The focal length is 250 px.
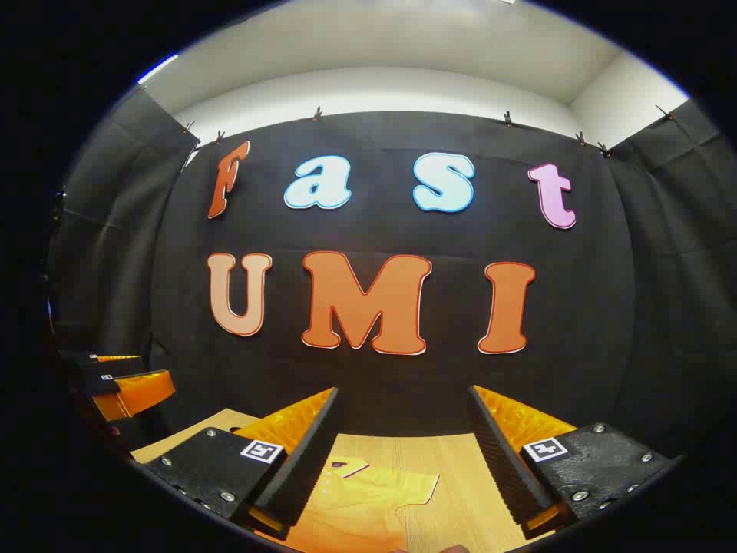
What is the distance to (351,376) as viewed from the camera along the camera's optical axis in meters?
0.674

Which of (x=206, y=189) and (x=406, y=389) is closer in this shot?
(x=406, y=389)

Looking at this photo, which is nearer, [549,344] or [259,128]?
[549,344]

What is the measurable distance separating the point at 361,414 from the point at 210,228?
0.890 meters

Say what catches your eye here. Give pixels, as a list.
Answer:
- shirt (361, 495)

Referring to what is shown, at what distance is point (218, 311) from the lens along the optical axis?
739mm

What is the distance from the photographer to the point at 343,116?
0.767 m

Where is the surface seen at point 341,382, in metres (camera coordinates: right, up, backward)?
(-0.090, -0.357, -0.678)

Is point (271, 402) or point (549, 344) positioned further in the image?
point (271, 402)

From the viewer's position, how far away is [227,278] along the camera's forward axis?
29.31 inches

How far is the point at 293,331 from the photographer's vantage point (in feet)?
2.312

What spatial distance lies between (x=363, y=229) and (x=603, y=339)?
3.086ft

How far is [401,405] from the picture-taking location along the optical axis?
0.653 meters

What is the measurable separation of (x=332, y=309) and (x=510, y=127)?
3.322 feet

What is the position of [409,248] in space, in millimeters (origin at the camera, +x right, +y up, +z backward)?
(112, 88, -670)

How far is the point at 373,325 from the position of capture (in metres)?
0.668

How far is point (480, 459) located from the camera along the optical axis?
0.450 meters

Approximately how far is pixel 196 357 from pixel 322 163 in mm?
893
